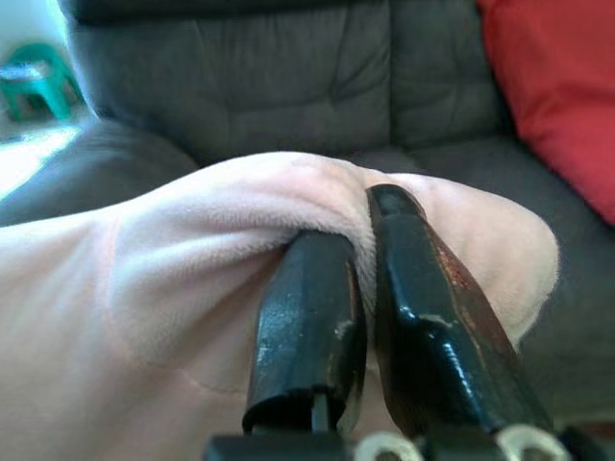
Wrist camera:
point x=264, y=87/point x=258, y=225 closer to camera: Point x=258, y=225
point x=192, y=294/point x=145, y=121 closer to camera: Point x=192, y=294
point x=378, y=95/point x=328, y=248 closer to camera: Point x=328, y=248
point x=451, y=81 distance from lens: 86 cm
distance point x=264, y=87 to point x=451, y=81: 42 cm
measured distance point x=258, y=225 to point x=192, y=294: 2 cm
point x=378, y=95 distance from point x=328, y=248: 87 cm
